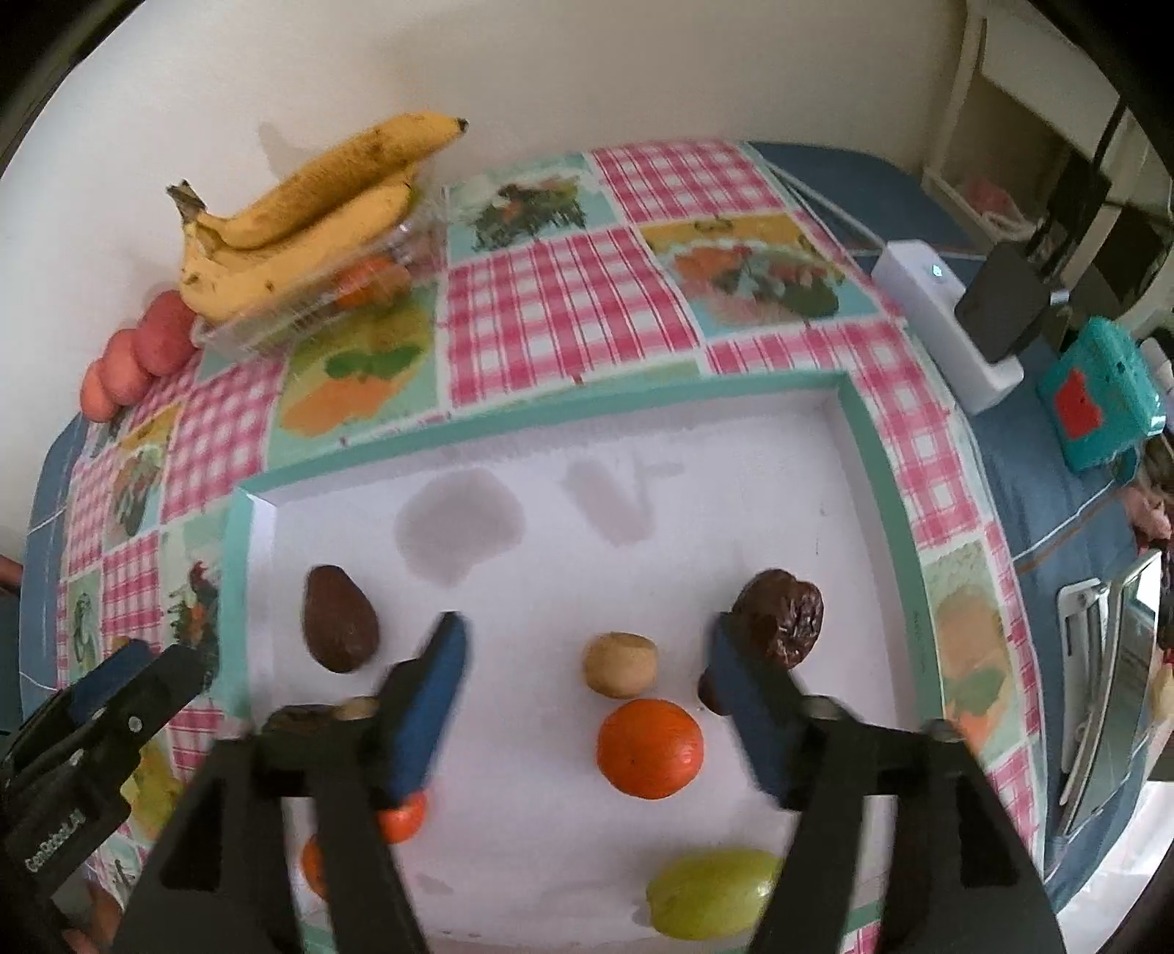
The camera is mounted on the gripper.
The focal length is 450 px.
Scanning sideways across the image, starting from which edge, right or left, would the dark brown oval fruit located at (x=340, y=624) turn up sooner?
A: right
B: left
B

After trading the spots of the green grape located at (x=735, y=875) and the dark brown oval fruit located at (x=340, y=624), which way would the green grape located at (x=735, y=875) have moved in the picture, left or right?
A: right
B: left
B

